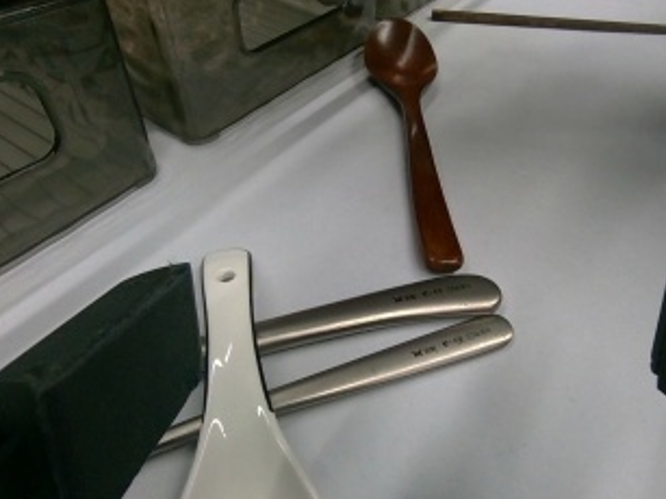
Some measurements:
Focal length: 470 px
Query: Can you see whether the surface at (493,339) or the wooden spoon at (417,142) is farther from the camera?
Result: the wooden spoon at (417,142)
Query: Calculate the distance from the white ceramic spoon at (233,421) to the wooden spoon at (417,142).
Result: roughly 0.147 m
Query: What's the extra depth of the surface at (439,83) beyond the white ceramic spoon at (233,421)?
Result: roughly 0.142 m
